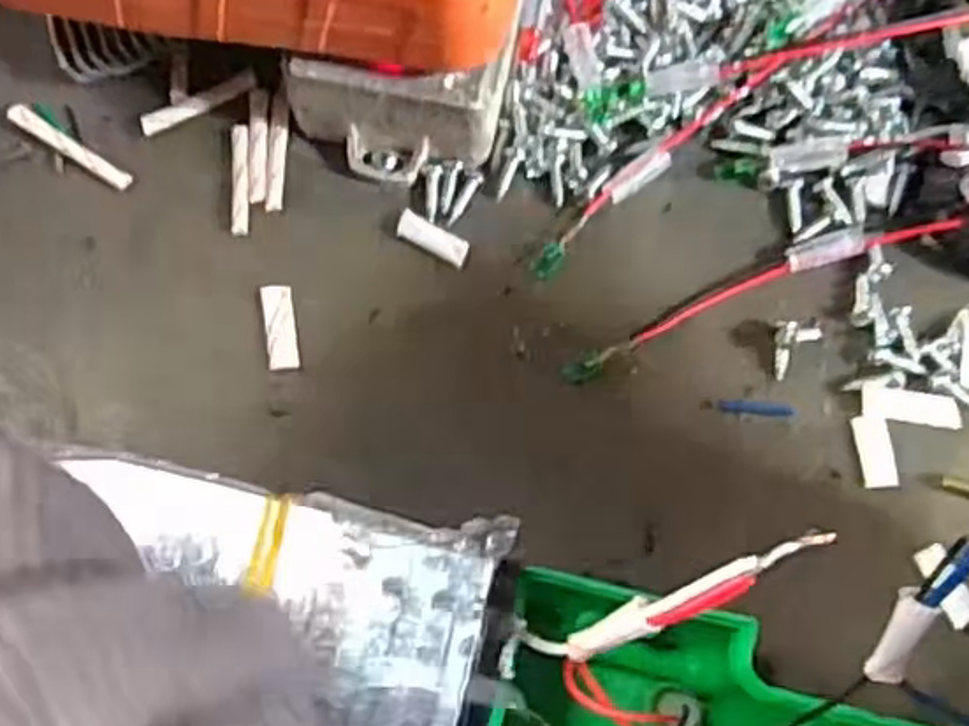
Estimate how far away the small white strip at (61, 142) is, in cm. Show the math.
Edges: (8, 107), (129, 189)
Physical size ≈ 3.9 cm
Size in pixels = √((129 - 8)² + (189 - 107)²) = 146 px
Focal length ≈ 1000 px
Distance = focal length × physical size / size in pixels = 1000 × 3.9 / 146 = 26.7 cm
